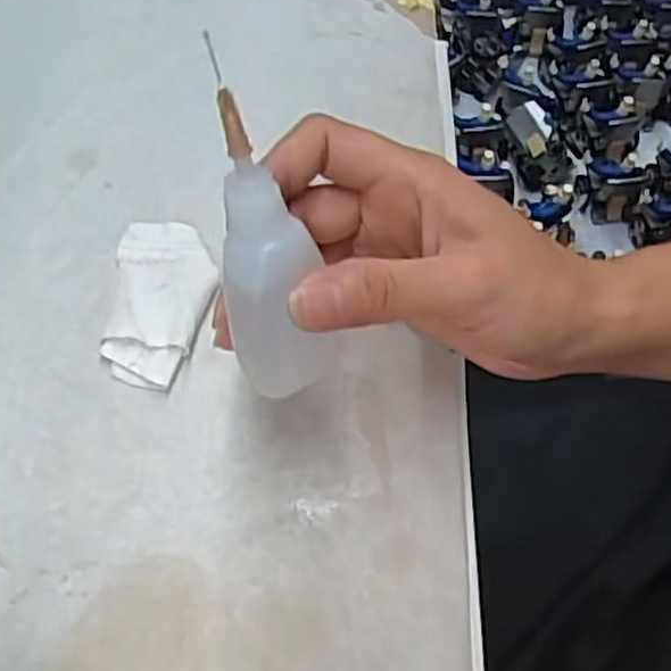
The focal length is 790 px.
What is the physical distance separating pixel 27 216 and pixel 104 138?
0.162 feet

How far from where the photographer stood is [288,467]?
0.887ft

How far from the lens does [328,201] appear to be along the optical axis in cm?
24.9

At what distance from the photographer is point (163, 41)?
1.241ft

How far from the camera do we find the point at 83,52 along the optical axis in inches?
14.69

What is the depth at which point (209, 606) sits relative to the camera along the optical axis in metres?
0.248

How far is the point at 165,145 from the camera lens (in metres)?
0.344

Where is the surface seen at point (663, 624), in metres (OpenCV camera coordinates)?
(0.140, 0.123, 0.328)

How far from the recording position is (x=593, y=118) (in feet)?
2.032

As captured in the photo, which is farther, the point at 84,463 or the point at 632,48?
the point at 632,48

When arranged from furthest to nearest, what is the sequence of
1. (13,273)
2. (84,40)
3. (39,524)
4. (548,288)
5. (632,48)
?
(632,48)
(84,40)
(13,273)
(39,524)
(548,288)

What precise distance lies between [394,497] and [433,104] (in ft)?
0.582

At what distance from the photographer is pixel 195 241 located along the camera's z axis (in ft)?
1.009

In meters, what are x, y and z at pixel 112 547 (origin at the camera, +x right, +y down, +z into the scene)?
(-0.070, 0.067, 0.258)

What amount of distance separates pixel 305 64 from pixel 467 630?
0.841 ft

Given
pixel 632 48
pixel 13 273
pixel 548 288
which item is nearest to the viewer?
pixel 548 288

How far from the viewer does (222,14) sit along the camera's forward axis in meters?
0.384

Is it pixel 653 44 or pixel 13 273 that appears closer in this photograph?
pixel 13 273

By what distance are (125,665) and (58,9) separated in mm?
299

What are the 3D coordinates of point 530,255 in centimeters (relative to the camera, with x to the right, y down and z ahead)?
(5.9, -2.4, 23.5)

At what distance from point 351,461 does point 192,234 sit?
109 mm

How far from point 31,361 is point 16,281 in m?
0.036
